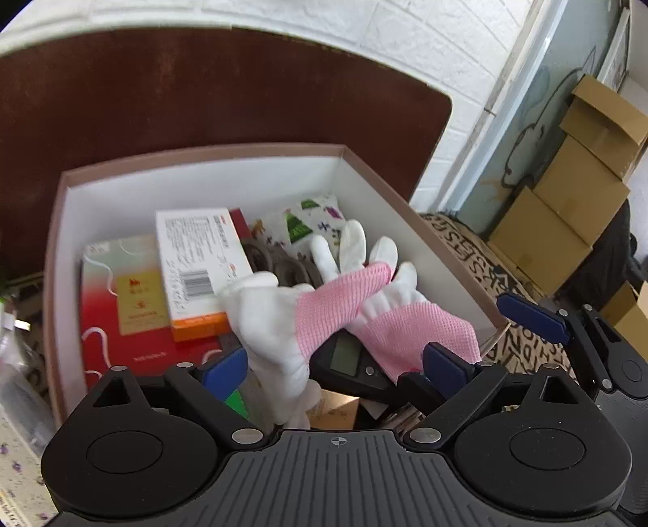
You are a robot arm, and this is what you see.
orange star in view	no
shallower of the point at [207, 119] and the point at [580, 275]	point at [207, 119]
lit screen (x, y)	not in view
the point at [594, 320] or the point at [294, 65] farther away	point at [294, 65]
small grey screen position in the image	[348, 357]
